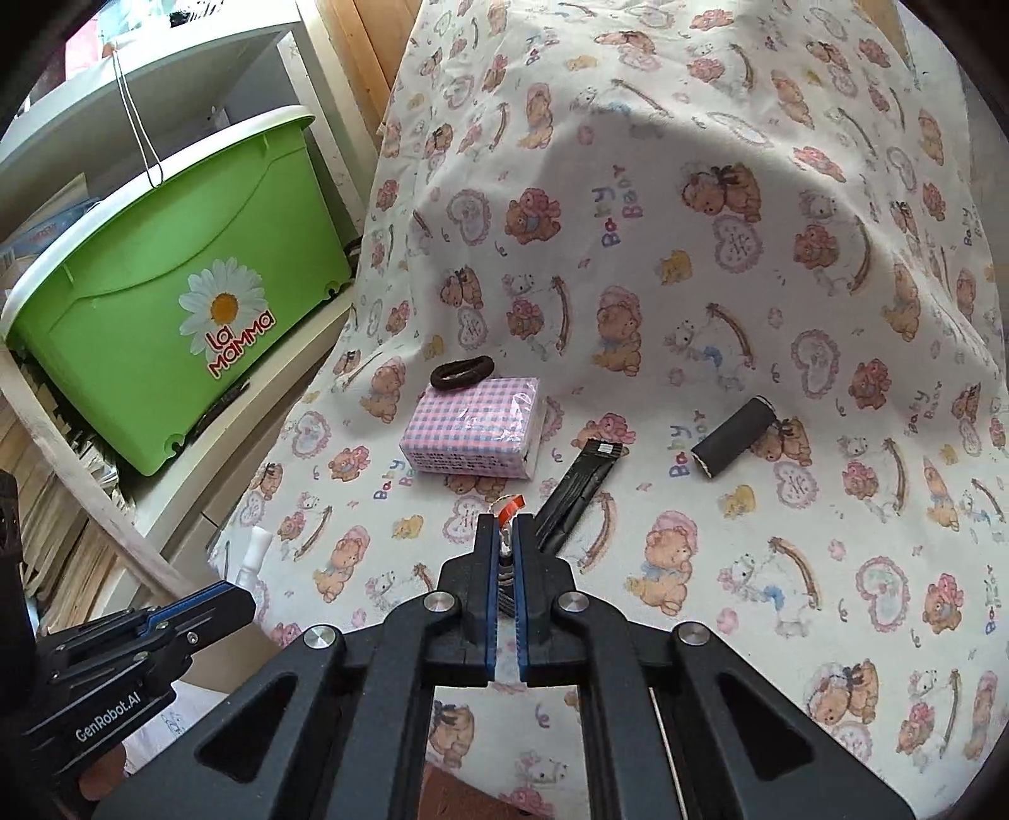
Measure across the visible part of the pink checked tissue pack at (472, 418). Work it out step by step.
Physical span ≈ 5.2 cm
Edge pixels: (469, 475), (475, 384)
Apparent span = √((475 − 469)² + (475 − 384)²) = 91 px
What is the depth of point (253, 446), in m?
0.352
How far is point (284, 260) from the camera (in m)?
0.384
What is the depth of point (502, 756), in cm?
10.8
